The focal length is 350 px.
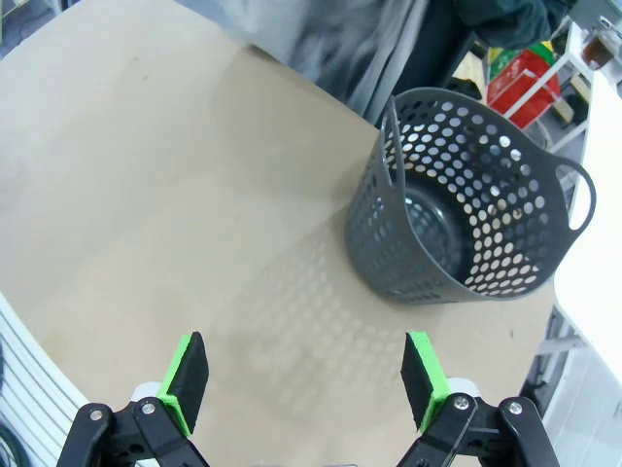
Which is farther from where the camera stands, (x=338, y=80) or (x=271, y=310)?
(x=338, y=80)

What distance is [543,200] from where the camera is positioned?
363mm

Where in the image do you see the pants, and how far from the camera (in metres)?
(335, 44), 0.497 metres

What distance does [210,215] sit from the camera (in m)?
0.46

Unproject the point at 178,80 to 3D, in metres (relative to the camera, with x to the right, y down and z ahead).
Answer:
(-0.221, -0.271, 0.514)

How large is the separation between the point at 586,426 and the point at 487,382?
1.35 m

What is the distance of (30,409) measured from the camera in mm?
325

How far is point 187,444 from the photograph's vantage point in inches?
3.13

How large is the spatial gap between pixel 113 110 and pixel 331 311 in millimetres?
458

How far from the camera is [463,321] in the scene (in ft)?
1.60

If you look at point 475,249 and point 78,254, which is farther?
point 475,249

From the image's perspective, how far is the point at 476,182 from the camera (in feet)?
1.47

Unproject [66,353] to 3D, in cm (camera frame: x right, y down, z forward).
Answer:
(-31.5, 14.2, 36.1)

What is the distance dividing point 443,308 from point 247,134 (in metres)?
0.39

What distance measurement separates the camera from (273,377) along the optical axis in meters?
0.41

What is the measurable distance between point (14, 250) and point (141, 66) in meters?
0.37

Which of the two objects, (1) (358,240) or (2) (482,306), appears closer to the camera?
(1) (358,240)

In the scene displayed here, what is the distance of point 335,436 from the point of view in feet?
1.32
